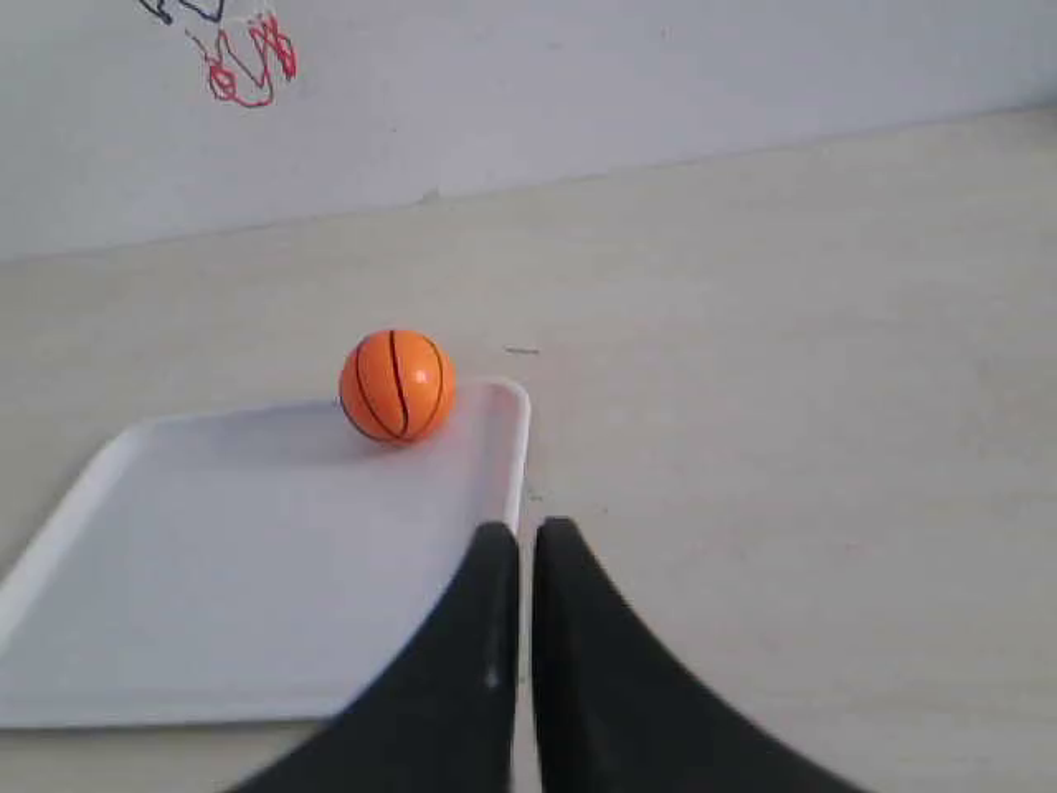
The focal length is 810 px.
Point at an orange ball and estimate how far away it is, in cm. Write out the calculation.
Position in the image: (397, 385)
Opposite edges: (339, 388), (455, 388)
Apparent size = 455 - 339 = 116 px
Actual size ≈ 5.8 cm
Depth = focal length × actual size / apparent size = 810 × 5.8 / 116 = 40.5 cm
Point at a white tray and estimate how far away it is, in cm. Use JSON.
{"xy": [165, 628], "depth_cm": 36.5}
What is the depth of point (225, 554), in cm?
39.5
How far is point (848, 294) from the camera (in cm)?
45.5
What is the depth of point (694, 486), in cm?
36.4
